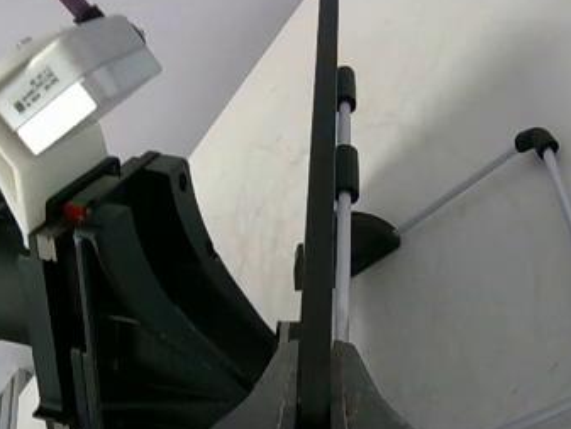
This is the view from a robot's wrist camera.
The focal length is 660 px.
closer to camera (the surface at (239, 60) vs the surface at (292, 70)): the surface at (292, 70)
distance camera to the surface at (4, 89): 209 millimeters
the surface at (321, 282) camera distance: 126 millimeters
